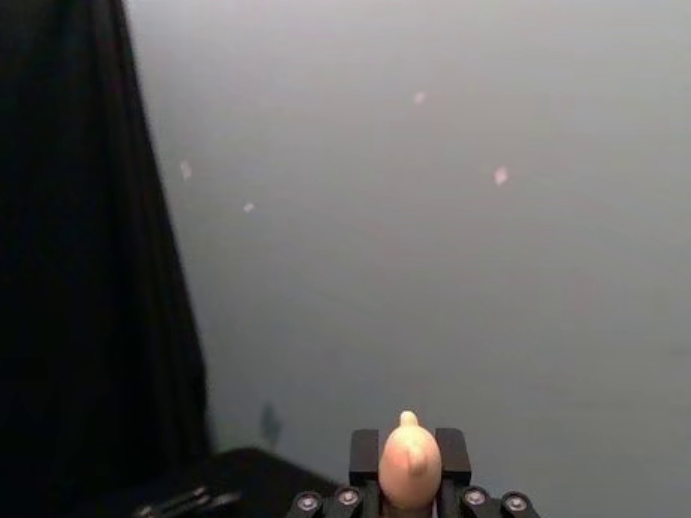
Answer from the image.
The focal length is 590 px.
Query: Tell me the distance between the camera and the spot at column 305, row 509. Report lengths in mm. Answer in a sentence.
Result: It's about 131mm away.
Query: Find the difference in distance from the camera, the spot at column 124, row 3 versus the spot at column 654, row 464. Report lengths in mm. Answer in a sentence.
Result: I'd say 617mm.
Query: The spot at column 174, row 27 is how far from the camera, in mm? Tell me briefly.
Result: Looks like 908mm.
